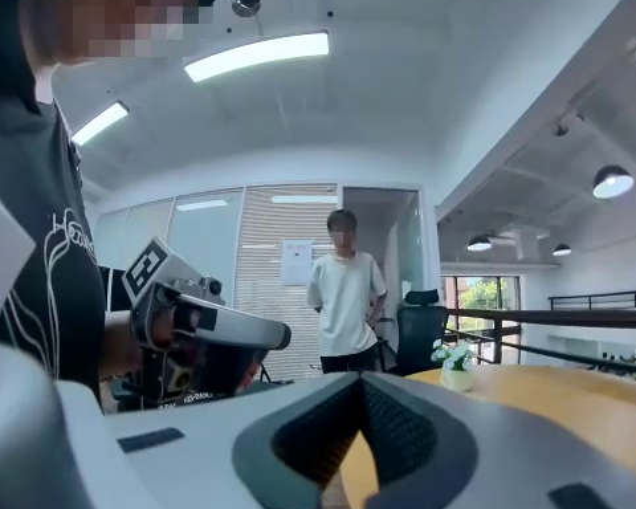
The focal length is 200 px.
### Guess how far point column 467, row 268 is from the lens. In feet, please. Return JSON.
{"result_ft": 10.3}

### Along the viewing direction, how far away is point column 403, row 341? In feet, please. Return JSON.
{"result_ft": 4.4}

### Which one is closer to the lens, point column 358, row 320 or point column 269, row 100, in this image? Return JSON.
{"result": "point column 358, row 320"}

